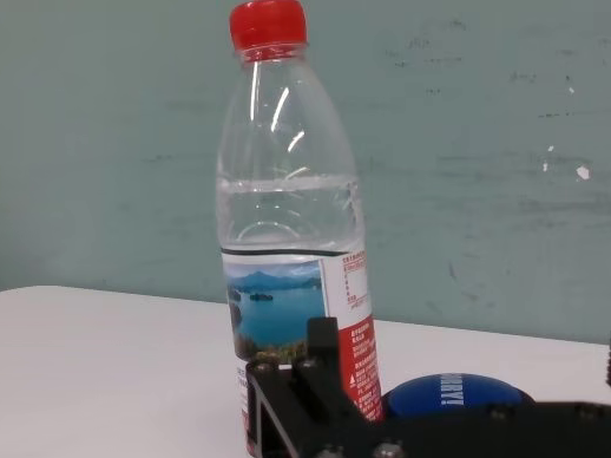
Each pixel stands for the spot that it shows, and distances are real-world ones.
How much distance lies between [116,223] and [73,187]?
0.284 feet

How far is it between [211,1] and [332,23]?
5.69 inches

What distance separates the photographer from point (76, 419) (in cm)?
46.8

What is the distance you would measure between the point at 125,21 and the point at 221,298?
314mm

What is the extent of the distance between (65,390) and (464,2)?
411mm

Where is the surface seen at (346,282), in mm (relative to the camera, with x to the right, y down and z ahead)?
(17, 22, 290)

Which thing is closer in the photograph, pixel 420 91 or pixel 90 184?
pixel 420 91

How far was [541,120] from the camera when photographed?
20.34 inches

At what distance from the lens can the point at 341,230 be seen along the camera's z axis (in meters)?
0.289

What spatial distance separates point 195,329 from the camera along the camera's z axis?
657 millimetres

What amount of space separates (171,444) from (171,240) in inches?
15.76

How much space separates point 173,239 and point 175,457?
416mm

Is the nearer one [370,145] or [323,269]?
[323,269]

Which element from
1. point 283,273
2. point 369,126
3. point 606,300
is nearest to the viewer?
point 283,273

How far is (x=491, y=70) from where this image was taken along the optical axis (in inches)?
20.99

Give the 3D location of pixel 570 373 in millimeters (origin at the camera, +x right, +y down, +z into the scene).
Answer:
(171, 93, 466)

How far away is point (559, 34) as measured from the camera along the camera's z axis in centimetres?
49.9

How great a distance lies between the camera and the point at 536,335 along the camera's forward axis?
0.548 meters

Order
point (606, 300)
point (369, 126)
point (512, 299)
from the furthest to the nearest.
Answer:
point (369, 126) → point (512, 299) → point (606, 300)

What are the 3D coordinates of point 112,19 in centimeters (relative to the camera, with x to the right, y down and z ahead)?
(-21.1, -22.9, 78.6)

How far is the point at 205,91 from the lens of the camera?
71.8 cm

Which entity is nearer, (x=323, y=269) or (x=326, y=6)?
(x=323, y=269)

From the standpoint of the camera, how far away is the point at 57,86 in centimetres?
87.1
